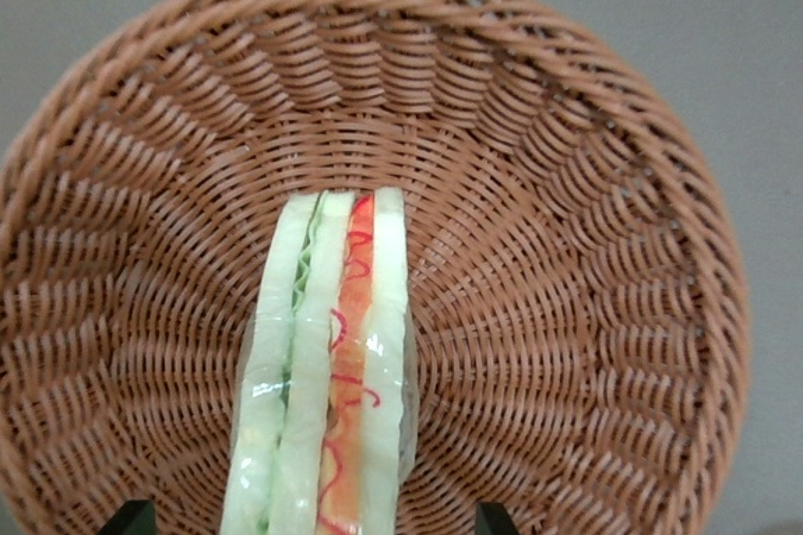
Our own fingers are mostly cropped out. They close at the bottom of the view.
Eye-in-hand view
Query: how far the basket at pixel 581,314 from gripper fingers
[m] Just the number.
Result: 0.143
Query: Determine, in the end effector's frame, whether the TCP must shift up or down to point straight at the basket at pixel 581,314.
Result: up
